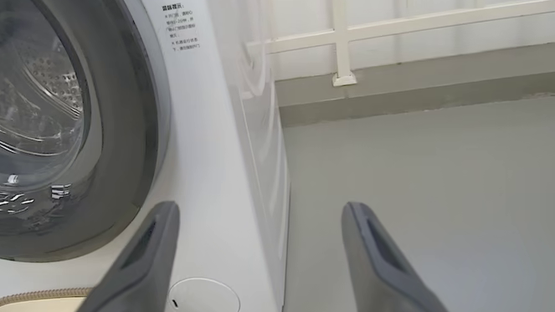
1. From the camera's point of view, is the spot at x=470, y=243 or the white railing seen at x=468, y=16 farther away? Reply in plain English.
The white railing seen at x=468, y=16 is further away.
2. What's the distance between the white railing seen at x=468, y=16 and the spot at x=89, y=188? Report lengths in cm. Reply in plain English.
That's roughly 112.7 centimetres.
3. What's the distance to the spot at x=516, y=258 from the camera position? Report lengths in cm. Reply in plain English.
Maybe 67.8 centimetres.
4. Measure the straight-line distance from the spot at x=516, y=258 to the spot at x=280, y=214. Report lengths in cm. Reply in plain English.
Around 38.2 centimetres, point to point.
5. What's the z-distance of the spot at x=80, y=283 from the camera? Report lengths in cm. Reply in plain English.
The camera is 58.7 centimetres from the spot at x=80, y=283.
